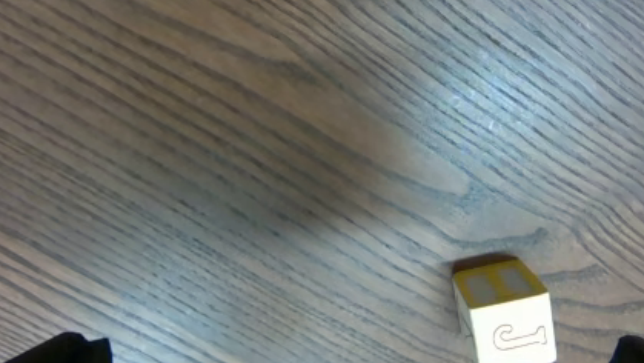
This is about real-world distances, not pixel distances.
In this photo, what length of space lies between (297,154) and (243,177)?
0.023 metres

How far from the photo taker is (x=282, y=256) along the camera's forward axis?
20.6cm

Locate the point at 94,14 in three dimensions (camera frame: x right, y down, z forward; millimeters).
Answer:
(-82, -60, 182)

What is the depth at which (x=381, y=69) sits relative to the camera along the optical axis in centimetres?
18.5

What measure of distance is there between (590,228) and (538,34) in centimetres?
8.2

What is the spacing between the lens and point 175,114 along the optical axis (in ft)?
0.627

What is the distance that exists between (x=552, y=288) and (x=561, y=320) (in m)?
0.017

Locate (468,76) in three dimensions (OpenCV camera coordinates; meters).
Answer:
(0.055, -0.039, 0.185)

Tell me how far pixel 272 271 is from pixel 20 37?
12.9cm

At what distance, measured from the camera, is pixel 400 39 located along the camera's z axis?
0.182m

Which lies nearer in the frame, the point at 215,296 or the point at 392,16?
the point at 392,16

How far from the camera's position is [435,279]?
20.8 cm

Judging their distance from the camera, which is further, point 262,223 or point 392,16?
point 262,223

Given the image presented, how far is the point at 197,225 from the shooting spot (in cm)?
20.3

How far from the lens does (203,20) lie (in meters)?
0.182

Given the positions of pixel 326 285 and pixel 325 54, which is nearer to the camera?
pixel 325 54

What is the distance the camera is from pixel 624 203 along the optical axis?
197 mm

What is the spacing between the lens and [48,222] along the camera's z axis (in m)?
0.204

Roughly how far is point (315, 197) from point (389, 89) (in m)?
0.051

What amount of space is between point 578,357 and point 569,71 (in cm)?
12.7

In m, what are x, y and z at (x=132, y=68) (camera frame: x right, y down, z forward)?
(-0.070, -0.042, 0.187)
